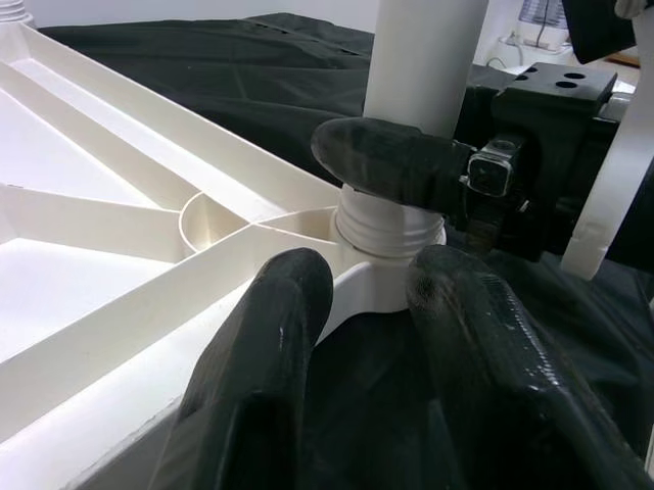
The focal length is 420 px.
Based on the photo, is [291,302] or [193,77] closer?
[291,302]

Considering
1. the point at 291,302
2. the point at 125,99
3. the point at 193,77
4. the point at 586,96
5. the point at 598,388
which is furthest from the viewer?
the point at 193,77

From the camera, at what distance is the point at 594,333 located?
189 mm

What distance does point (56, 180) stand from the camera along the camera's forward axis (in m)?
0.222

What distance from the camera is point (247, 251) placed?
0.564 ft

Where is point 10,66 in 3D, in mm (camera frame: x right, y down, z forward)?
(-224, -125, 286)

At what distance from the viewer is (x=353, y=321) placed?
0.173 meters

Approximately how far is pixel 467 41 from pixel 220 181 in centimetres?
14.9

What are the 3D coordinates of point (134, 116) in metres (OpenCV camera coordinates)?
(-0.129, -0.084, 0.269)

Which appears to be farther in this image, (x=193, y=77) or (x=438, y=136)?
(x=193, y=77)

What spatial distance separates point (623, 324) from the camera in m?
0.196

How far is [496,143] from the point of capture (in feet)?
0.377

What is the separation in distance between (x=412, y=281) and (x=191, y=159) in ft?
0.612

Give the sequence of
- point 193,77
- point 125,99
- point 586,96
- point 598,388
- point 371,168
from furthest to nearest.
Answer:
1. point 193,77
2. point 125,99
3. point 598,388
4. point 371,168
5. point 586,96

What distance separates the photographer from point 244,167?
226mm

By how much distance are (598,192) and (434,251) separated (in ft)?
0.153

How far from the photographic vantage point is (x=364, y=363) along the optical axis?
0.157 metres

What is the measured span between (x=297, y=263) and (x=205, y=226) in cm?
11.2

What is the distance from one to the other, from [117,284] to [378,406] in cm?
12.0

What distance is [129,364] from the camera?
14.4 centimetres

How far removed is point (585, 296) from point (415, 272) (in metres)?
0.154

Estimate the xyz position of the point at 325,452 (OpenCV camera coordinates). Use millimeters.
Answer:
(-2, 65, 129)

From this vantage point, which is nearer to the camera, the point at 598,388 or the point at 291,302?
the point at 291,302
